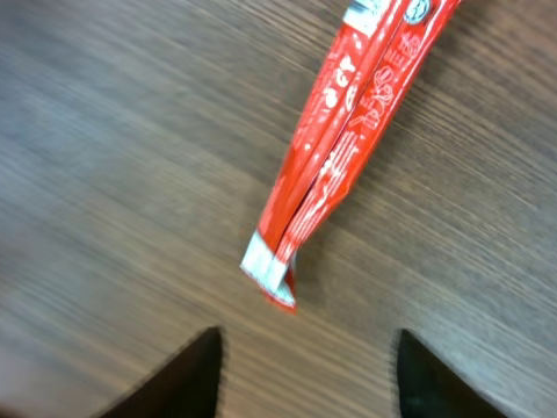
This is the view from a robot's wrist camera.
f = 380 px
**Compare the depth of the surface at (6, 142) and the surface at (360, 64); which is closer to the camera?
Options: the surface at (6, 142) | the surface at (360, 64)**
the surface at (360, 64)

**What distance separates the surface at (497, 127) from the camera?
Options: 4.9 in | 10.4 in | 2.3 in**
4.9 in

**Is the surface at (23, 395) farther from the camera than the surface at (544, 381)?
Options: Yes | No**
Yes

